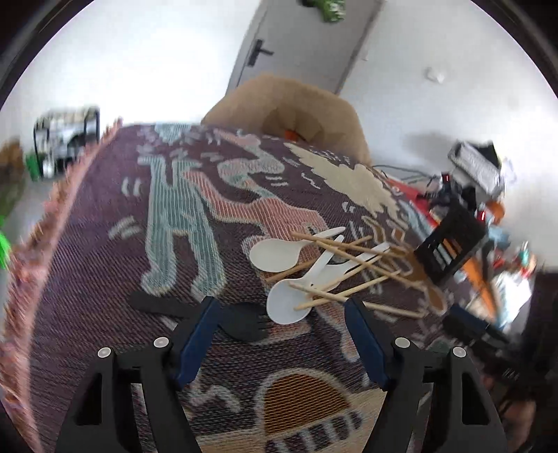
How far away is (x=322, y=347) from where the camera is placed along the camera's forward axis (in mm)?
156

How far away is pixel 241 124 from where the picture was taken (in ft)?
1.931

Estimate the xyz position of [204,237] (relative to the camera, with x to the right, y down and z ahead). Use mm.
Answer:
(-72, -4, 194)

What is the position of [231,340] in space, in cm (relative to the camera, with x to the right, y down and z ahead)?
(-3.5, 7.0, 13.9)

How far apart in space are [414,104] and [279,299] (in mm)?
1304

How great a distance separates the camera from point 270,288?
0.590 ft

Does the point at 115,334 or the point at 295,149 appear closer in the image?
the point at 115,334

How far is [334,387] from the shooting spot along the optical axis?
133mm

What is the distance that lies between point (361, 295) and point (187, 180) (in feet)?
0.802

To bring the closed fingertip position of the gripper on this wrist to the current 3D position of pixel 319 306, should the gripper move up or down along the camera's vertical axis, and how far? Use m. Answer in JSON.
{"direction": "down", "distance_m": 0.023}

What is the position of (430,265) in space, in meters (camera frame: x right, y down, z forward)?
(0.242, 0.037, 0.286)

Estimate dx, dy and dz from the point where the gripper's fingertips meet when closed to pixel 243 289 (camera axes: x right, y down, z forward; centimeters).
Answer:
(-3.0, 0.4, 4.0)

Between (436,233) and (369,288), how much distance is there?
17.3 centimetres

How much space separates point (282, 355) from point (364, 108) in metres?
1.591

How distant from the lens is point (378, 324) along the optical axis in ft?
0.272

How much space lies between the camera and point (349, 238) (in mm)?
275

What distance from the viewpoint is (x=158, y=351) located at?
0.213ft

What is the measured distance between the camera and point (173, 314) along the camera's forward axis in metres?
0.135

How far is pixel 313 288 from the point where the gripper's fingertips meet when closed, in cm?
5.8

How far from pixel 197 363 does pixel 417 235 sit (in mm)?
441

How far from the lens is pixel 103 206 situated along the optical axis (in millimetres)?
168

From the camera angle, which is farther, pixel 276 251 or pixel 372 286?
pixel 372 286

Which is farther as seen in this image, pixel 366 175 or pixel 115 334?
pixel 366 175

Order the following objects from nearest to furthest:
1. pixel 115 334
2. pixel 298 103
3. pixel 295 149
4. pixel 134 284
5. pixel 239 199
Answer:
1. pixel 115 334
2. pixel 134 284
3. pixel 239 199
4. pixel 295 149
5. pixel 298 103

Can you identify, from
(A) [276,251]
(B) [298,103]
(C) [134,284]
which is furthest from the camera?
(B) [298,103]

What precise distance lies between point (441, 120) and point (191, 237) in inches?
47.19

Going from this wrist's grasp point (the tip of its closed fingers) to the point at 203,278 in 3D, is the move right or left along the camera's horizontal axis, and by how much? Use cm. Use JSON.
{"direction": "left", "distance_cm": 6.2}
